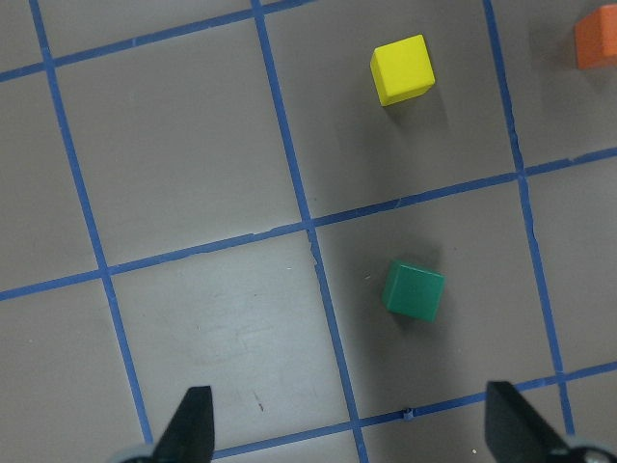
**What's the depth to pixel <438, 131>? Measure in centimeters. Write numbers in words.**
Forty-nine centimetres

**Along the viewing direction, how far away is pixel <372, 163>? Measure in centimeters. Write numbers in words.**
Fifty centimetres

**Pixel <497, 285> is how far from the camera? Measure in centimeters. Write numbers in words.**
Fifty-one centimetres

**How far away does pixel <484, 369> sit from the point where this was shot? Measure in centimeters. Write numbers in words.**
Fifty-one centimetres

